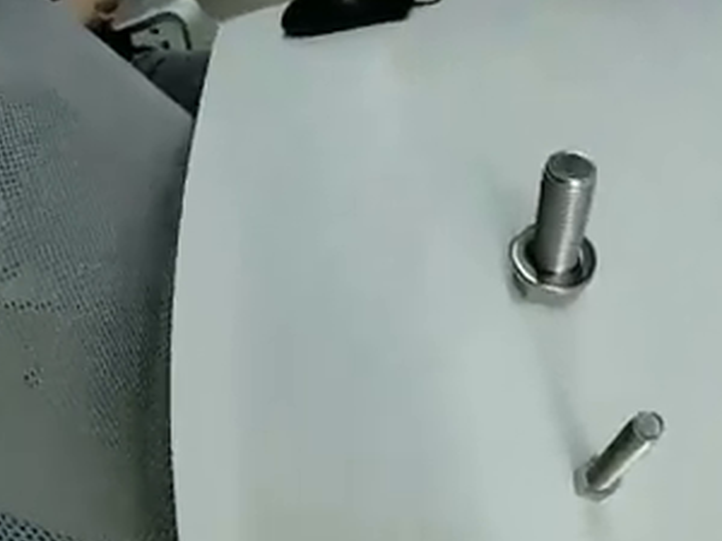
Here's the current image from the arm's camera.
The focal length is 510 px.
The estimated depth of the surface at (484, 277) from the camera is 22.3 centimeters.
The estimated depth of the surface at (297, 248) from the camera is 25.4 centimeters.
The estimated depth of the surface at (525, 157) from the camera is 26.8 centimeters.
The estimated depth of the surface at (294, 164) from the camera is 29.7 centimeters.
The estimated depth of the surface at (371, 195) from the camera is 26.8 centimeters.
